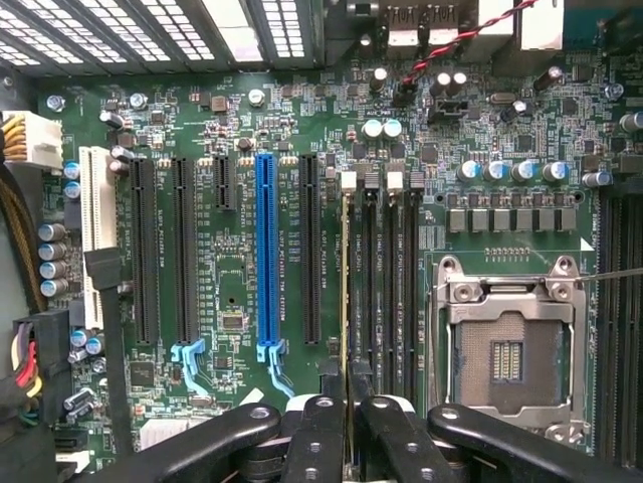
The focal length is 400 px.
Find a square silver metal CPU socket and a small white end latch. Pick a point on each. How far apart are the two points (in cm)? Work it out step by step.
Square silver metal CPU socket: pixel (507, 357), depth ~ 19.0 cm
Small white end latch: pixel (348, 181), depth ~ 17.2 cm
Difference across the image ~ 11.3 cm
Depth difference = 19.0 - 17.2 = 1.8 cm
Total distance = sqrt(difference across the image**2 + depth difference**2) = sqrt(11.3**2 + 1.8**2) = 11.4 cm
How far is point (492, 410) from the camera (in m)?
0.188
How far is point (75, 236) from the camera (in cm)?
19.6
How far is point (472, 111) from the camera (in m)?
0.187
